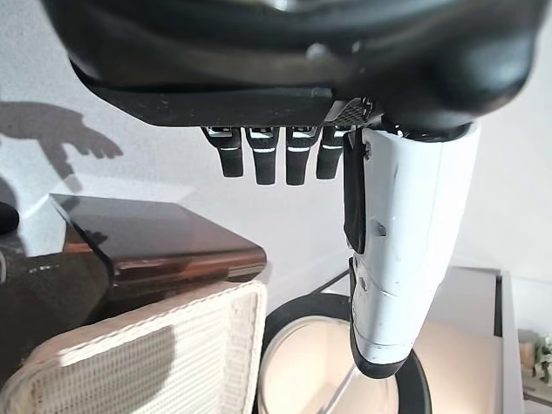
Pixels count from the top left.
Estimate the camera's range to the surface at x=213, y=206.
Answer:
Estimated at 32.0in.
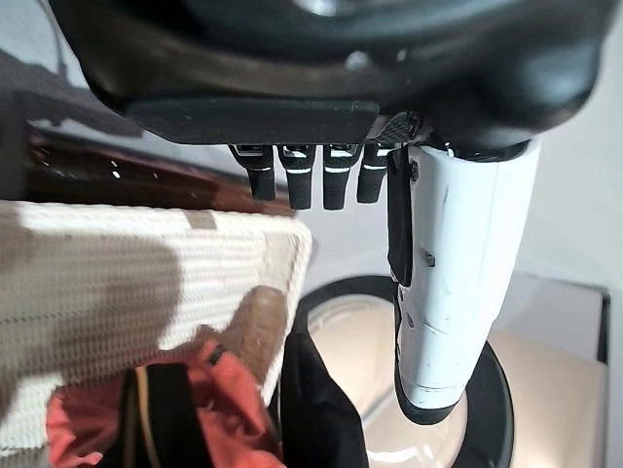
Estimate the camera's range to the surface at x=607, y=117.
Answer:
Estimated at 38.3in.
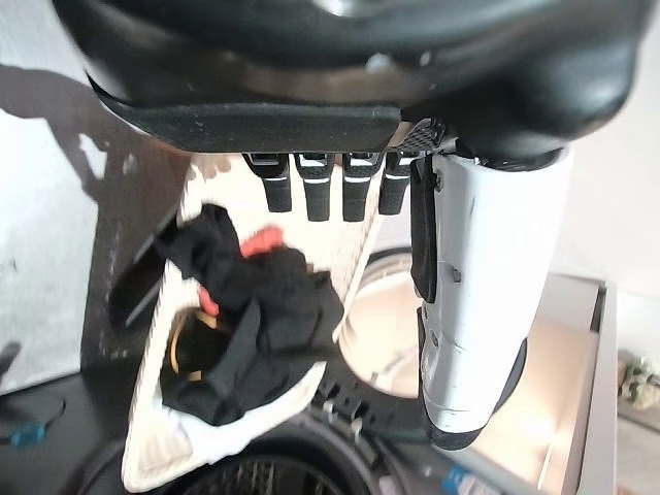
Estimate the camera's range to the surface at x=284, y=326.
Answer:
Estimated at 14.1in.
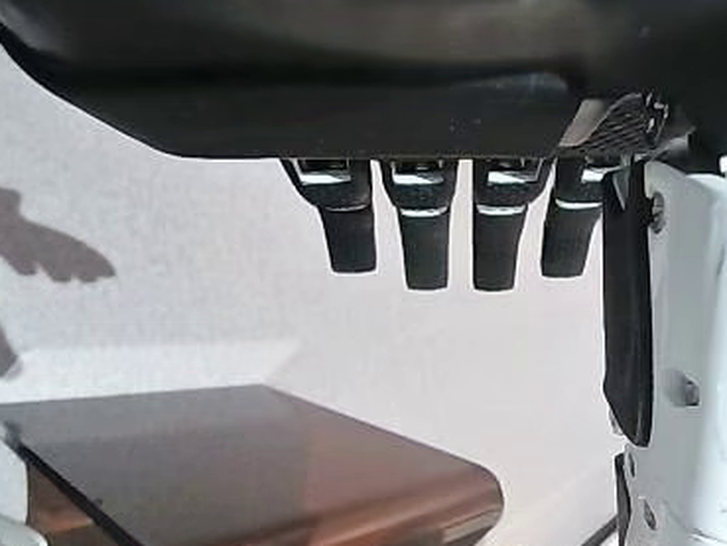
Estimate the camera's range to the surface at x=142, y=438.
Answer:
Estimated at 20.2in.
